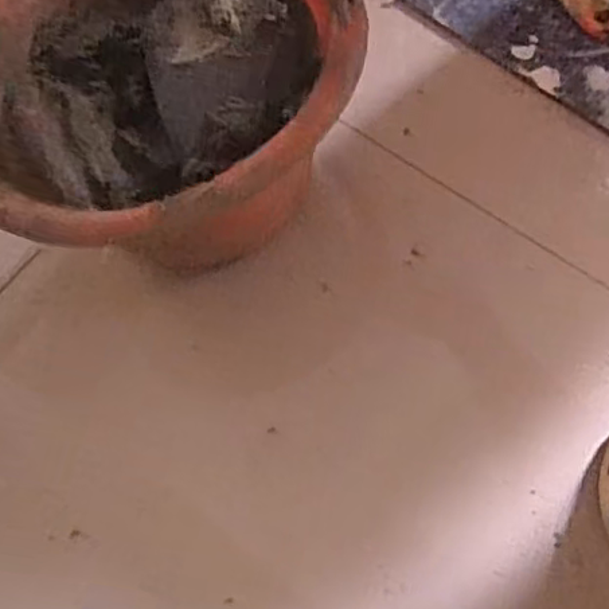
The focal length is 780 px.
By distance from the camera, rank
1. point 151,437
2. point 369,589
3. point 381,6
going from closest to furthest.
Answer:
point 369,589 → point 151,437 → point 381,6

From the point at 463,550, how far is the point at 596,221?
0.822 feet

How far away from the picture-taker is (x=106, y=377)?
1.799 ft

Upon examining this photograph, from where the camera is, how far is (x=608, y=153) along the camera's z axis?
56.1cm

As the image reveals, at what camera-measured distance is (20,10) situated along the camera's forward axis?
521mm

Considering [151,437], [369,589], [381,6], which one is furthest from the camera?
[381,6]

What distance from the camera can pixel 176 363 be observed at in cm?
54.5

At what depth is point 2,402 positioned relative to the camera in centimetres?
54.8

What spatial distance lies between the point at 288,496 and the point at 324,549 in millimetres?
40

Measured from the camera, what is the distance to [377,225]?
1.848 feet

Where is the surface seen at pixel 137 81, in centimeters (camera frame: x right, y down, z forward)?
(-11.5, -15.6, 56.3)

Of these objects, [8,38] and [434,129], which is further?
[434,129]

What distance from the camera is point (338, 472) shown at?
0.511 metres

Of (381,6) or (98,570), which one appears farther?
(381,6)

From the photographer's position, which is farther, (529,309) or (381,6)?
(381,6)

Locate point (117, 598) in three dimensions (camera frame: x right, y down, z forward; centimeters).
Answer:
(-11.4, 18.2, 49.8)

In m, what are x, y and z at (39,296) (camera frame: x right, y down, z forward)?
(-0.182, -0.005, 0.565)

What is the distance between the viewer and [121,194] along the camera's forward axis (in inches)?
22.07

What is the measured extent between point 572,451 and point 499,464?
0.158ft

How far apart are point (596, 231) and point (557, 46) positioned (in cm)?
15.5

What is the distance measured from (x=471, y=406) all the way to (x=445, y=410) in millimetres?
18

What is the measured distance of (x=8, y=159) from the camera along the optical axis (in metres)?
0.521

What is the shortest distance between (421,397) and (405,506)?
2.90 inches
